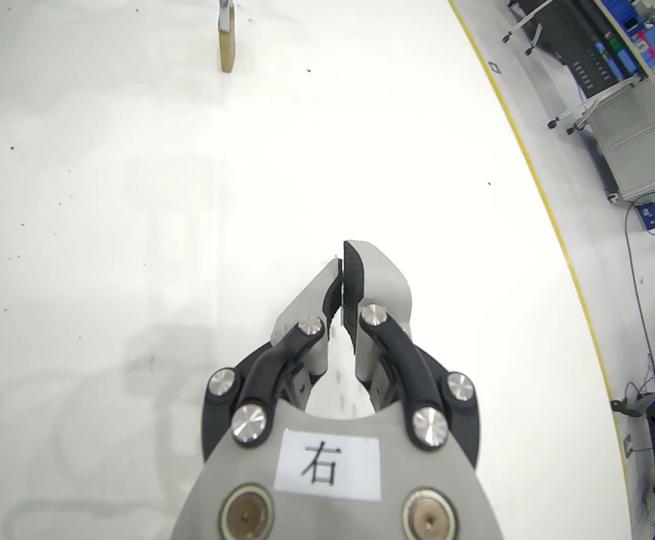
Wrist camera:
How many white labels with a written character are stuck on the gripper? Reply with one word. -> One
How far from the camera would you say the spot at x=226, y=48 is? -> Roughly 20.2 centimetres
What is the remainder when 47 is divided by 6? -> The remainder is 5.
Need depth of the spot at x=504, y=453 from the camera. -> Roughly 18.6 centimetres
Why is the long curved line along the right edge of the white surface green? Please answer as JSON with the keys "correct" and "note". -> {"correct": false, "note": "The line along the right edge of the white surface is yellow, not green."}
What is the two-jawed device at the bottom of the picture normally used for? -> It is used by a robot to grasp and hold objects.
